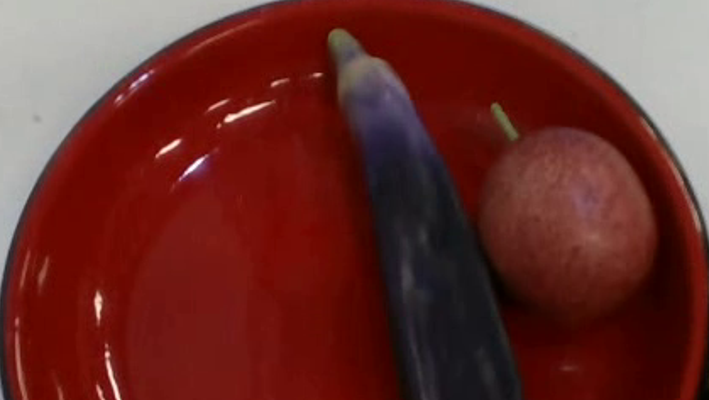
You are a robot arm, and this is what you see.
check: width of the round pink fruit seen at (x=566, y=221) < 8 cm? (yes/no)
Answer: yes
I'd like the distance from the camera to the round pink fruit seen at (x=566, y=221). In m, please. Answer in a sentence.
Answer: The distance from the camera to the round pink fruit seen at (x=566, y=221) is 0.323 m.
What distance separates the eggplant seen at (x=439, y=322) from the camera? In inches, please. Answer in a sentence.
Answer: The estimated depth of the eggplant seen at (x=439, y=322) from the camera is 13.1 in.
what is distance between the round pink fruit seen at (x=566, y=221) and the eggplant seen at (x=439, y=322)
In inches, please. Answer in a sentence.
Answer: Measured point to point, the round pink fruit seen at (x=566, y=221) and the eggplant seen at (x=439, y=322) are 2.0 in apart.
